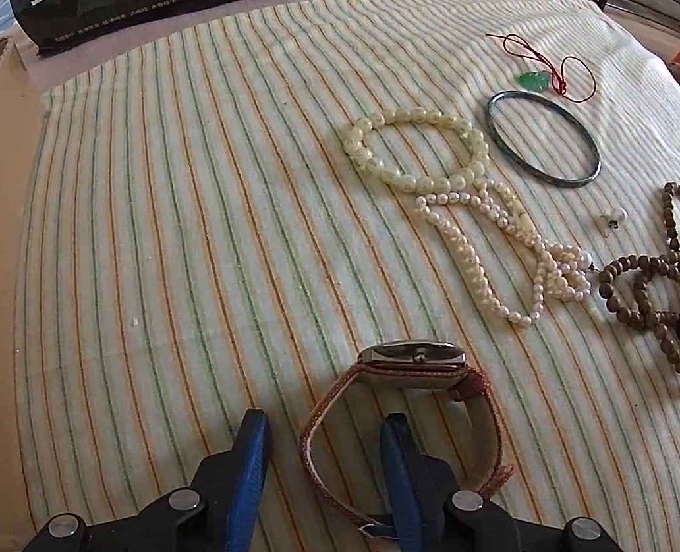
Measure the spot at (10, 302) to the striped blanket near (162, 273), straight line. (Unit: inches) A rough figure will do.
3
I want to know how far the spot at (182, 544) is from the spot at (555, 458). (Unit: inches) A rough figure will do.
5
camera to the striped blanket near (162, 273) distance pls
(Unit: inches) A rough figure will do.
5
What's the camera's distance to the spot at (10, 302) (inches)? A rough figure will do.
5
Does the spot at (311, 284) or the spot at (182, 544) sit farther from the camera?
spot at (311, 284)
For this image, determine the depth of the spot at (439, 309). (Unit: inches) A rough figure will do.
5
